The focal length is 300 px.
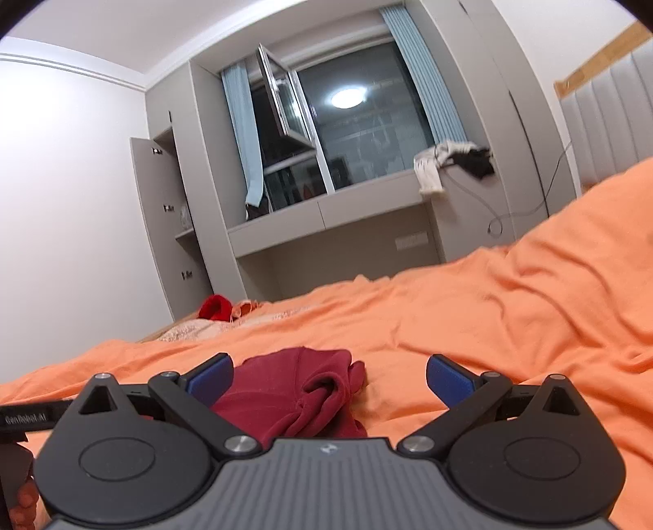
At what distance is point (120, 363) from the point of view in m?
0.69

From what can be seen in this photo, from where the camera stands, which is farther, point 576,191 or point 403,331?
point 576,191

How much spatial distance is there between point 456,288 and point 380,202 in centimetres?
136.6

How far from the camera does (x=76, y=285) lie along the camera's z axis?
1397 mm

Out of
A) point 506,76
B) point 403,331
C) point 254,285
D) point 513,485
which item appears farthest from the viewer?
point 254,285

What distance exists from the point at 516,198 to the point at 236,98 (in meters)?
2.47

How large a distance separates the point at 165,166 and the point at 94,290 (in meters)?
1.32

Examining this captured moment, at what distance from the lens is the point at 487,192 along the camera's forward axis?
1631mm

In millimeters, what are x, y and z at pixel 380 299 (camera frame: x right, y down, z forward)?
(115, 33, 703)

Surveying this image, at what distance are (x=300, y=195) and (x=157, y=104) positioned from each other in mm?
1665

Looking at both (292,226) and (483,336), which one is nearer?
(483,336)

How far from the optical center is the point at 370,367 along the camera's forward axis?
401 mm

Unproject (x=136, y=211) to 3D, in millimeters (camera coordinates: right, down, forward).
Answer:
(-1517, -574, 1950)

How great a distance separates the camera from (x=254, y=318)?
3.747 feet

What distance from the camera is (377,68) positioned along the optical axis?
7.755 feet

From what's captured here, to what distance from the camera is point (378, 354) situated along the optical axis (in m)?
0.44

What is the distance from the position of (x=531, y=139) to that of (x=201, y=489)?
7.140ft

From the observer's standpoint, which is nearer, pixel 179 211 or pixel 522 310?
pixel 522 310

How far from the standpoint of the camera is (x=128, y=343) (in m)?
0.85

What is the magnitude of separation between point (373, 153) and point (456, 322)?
8.211 feet

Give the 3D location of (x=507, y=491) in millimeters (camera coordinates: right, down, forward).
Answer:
(33, 39, 40)

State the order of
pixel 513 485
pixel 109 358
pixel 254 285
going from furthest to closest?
1. pixel 254 285
2. pixel 109 358
3. pixel 513 485

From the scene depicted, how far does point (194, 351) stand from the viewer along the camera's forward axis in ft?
2.26
